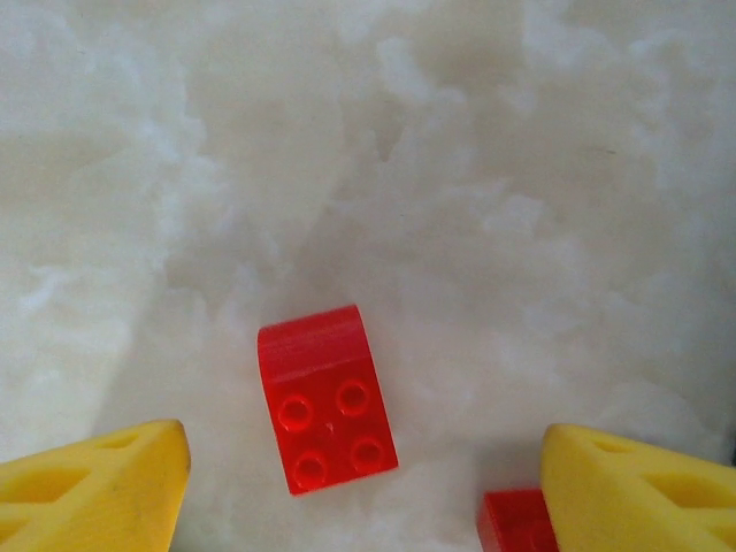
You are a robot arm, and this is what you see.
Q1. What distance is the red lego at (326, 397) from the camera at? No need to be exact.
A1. 12cm

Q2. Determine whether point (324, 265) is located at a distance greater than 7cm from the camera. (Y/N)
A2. Y

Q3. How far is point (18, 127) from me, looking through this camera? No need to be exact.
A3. 14cm

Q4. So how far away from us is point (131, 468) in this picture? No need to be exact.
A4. 7cm

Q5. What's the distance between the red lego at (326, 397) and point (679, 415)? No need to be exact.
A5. 12cm

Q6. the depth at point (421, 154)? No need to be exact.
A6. 15cm

